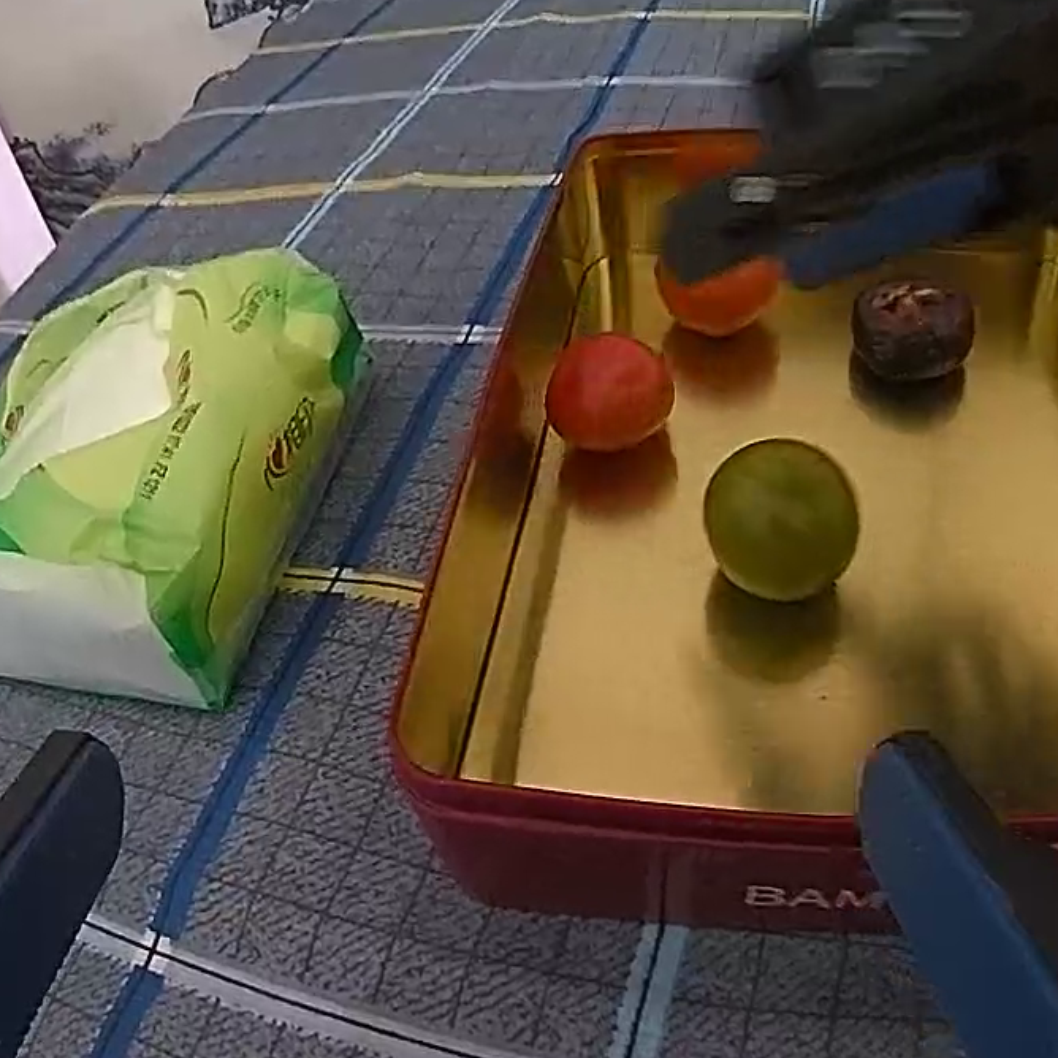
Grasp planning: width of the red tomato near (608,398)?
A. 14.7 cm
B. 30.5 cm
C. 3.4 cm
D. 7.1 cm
C
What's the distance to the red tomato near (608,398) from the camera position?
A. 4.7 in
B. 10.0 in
B
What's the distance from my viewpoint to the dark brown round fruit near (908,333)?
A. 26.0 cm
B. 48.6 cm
A
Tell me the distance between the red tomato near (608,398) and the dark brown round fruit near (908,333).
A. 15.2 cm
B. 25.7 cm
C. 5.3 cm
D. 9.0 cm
D
